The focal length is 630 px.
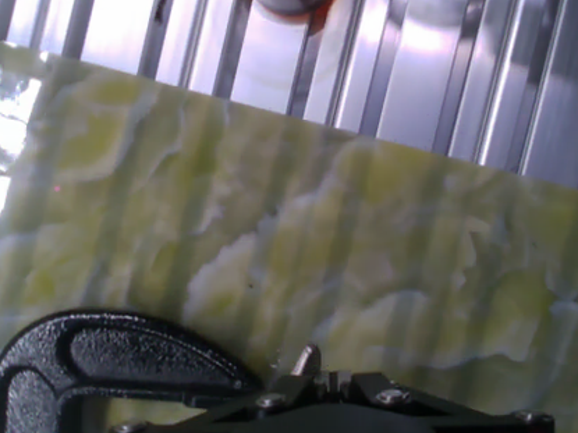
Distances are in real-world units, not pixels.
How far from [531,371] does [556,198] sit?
3.44 inches

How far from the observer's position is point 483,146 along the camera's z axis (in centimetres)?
31.0

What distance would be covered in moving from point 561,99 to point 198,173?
186 millimetres

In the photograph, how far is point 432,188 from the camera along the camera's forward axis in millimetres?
310

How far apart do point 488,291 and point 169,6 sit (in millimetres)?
213

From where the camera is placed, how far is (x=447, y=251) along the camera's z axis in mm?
310

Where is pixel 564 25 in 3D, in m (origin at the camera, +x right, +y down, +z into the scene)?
(0.139, -0.096, 0.307)

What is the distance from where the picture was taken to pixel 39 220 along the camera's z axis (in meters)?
0.319

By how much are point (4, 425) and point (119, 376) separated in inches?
2.37

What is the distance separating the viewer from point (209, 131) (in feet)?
1.031

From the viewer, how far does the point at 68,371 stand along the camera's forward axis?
0.306m

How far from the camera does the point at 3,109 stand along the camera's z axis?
12.53 inches

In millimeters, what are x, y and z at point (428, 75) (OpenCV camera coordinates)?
(70, -71, 311)

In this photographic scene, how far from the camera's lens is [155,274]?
316 millimetres

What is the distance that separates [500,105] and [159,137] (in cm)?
17.1

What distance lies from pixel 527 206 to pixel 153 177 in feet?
0.611

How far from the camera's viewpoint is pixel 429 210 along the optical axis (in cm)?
31.0

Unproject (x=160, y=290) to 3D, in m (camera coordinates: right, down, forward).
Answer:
(-0.063, 0.036, 0.316)
